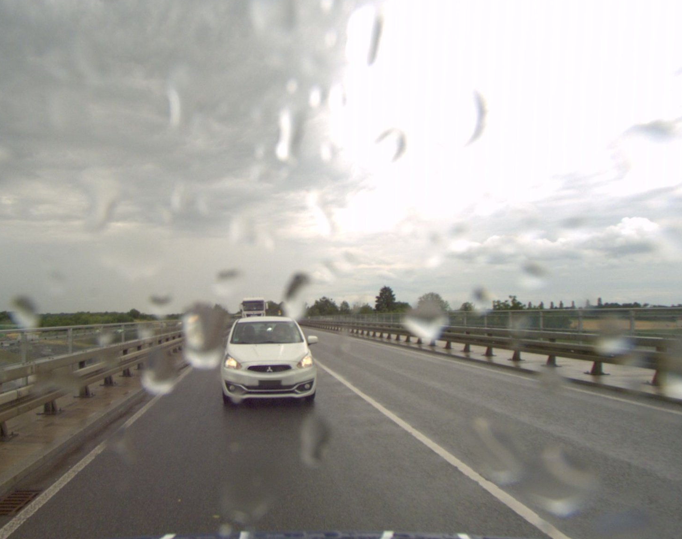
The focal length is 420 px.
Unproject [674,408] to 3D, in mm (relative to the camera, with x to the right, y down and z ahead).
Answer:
(4821, 2121, 7416)

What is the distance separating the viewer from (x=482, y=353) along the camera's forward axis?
15.6m

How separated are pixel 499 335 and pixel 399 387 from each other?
512 cm

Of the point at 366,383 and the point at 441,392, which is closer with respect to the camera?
the point at 441,392

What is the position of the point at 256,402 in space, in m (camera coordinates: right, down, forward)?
(-1.56, 2.42, 7.47)

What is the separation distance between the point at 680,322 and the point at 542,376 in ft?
12.9

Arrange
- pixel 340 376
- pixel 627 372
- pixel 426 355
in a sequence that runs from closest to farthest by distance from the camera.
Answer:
pixel 627 372 → pixel 340 376 → pixel 426 355

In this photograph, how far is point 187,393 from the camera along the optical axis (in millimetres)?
8345

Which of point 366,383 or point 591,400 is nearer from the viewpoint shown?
point 591,400

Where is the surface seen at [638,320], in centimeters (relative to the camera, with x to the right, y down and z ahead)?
(761, 147, 1325)

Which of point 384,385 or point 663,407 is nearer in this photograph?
point 663,407

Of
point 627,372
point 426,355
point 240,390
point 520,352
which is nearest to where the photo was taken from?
point 240,390

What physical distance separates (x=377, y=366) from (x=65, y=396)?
8.99m

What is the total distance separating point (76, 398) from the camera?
18.8 ft

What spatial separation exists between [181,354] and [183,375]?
5172 mm

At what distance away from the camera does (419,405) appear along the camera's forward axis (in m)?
7.51

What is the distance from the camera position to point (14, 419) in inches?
164

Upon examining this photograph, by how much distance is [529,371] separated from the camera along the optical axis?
11108mm

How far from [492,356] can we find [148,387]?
1002 cm

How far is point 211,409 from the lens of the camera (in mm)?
6898

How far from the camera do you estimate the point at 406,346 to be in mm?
18359

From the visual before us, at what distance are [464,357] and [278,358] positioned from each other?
28.4 ft

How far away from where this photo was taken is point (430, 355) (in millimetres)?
15751
